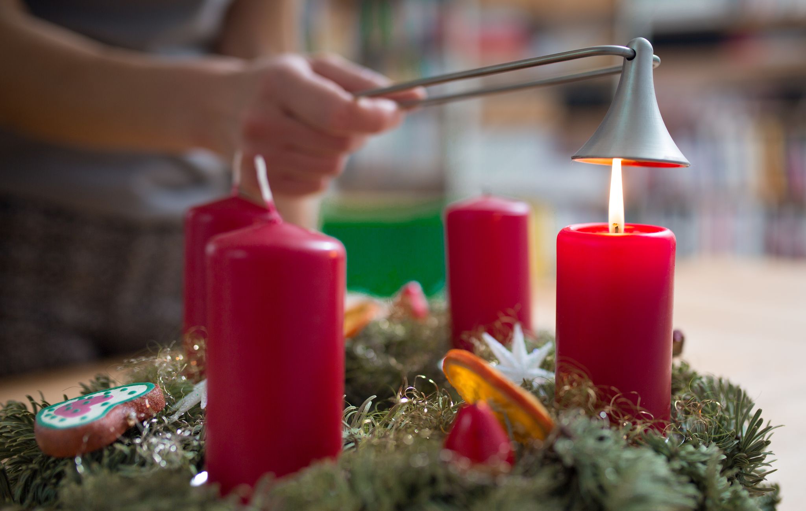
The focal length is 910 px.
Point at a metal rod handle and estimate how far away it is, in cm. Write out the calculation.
Pixel: (505, 69)
Edge pixels: (357, 96), (655, 55)
Span in pixels = √((655 − 357)² + (96 − 55)²) = 301 px
Actual span ≈ 14.6 cm
Depth = focal length × actual span ÷ span in pixels = 910 × 14.6 ÷ 301 = 44.1 cm
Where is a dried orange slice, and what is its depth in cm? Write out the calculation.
Pixel: (497, 395)
Edge pixels: (446, 355), (548, 433)
Span in pixels = √((548 − 446)² + (433 − 355)²) = 128 px
Actual span ≈ 5.4 cm
Depth = focal length × actual span ÷ span in pixels = 910 × 5.4 ÷ 128 = 38.4 cm
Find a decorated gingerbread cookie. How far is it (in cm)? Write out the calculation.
Pixel: (95, 418)
Edge pixels: (37, 439), (161, 394)
Span in pixels = √((161 − 37)² + (439 − 394)²) = 132 px
Actual span ≈ 5.7 cm
Depth = focal length × actual span ÷ span in pixels = 910 × 5.7 ÷ 132 = 39.3 cm
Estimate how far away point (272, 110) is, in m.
0.59
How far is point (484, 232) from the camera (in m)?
0.55
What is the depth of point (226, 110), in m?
0.63
